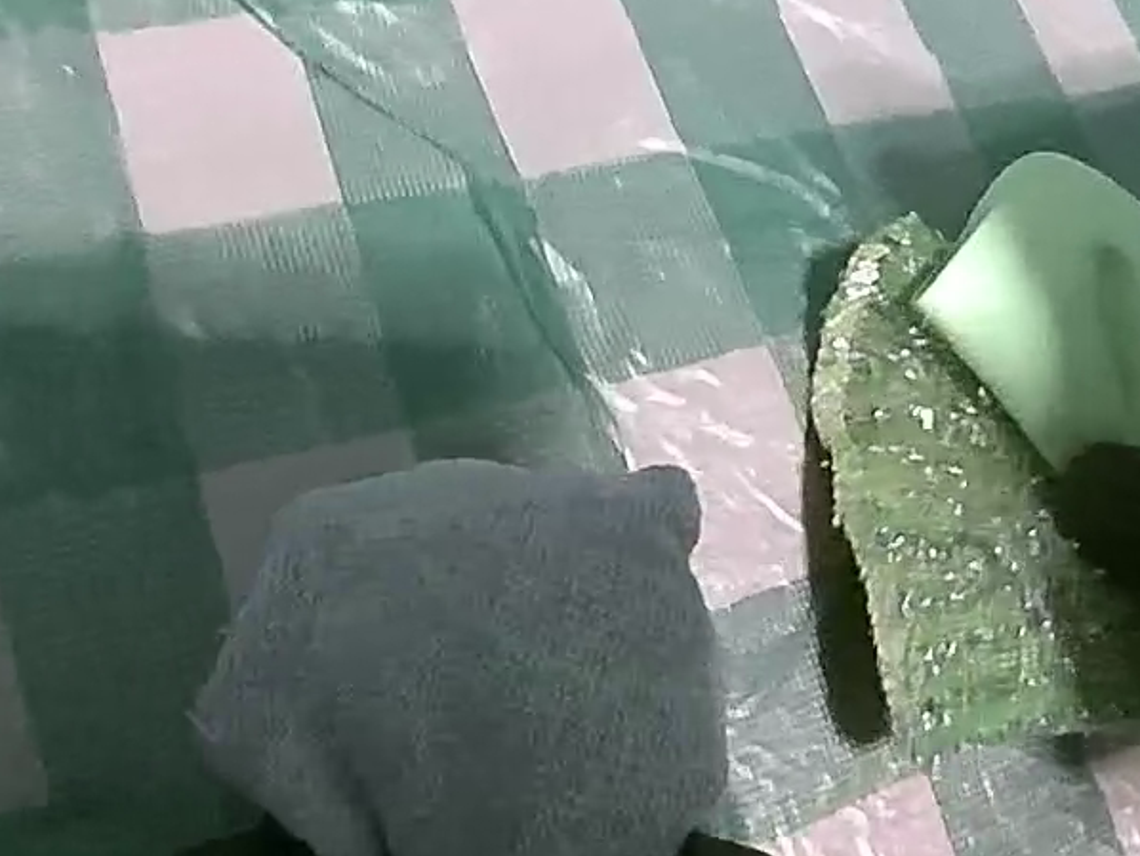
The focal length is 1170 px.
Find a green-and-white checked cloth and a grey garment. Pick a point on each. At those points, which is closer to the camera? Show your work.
Green-and-white checked cloth: at (142, 67), depth: about 16.1 cm
Grey garment: at (469, 660), depth: about 9.0 cm
Depths: 9.0 < 16.1
Closer to the camera: grey garment
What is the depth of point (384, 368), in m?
0.159
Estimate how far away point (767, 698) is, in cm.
15.8
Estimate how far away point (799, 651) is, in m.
0.161
